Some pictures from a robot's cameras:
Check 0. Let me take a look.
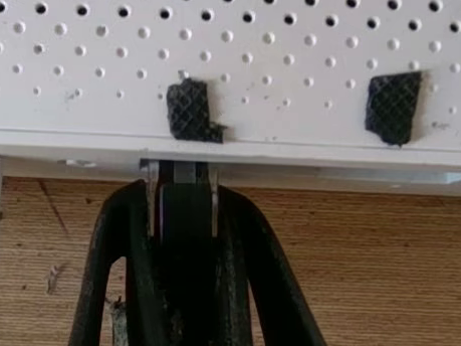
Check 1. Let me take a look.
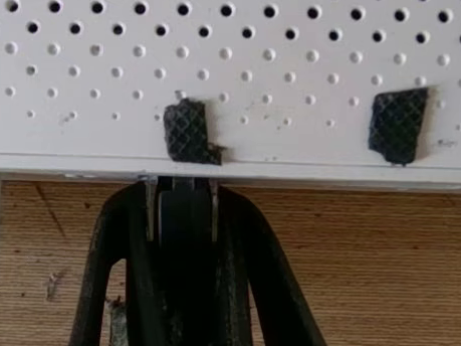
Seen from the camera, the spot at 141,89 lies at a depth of 0.11 m.
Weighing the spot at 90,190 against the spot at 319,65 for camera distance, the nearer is the spot at 319,65.
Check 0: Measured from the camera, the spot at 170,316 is 0.11 m away.
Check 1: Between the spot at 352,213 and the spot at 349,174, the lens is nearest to the spot at 349,174.
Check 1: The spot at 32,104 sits 0.11 m from the camera.
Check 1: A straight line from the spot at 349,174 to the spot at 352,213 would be 0.04 m long.
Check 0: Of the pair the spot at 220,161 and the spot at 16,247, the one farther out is the spot at 16,247.
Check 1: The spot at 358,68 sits 0.12 m from the camera.
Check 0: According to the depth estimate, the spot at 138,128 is 0.11 m from the camera.
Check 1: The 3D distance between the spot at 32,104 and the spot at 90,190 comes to 0.05 m.
